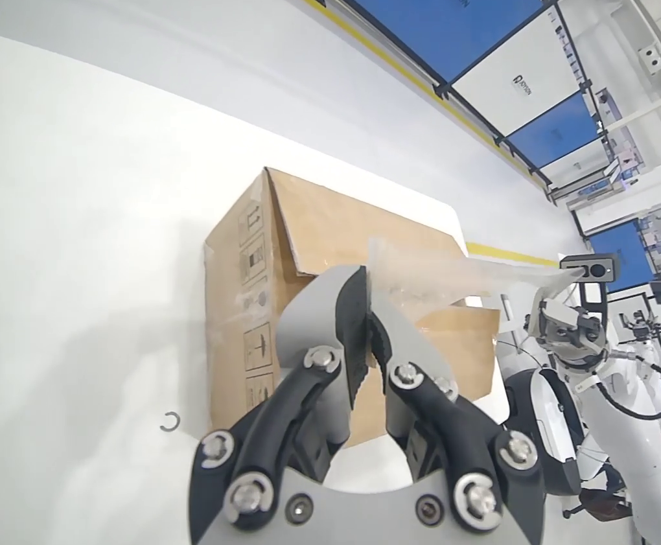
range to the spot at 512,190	3.6 meters
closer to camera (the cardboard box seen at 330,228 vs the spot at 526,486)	The spot at 526,486
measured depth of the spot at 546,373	1.8 meters
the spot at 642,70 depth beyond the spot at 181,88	2.5 meters
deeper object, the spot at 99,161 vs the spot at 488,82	The spot at 488,82
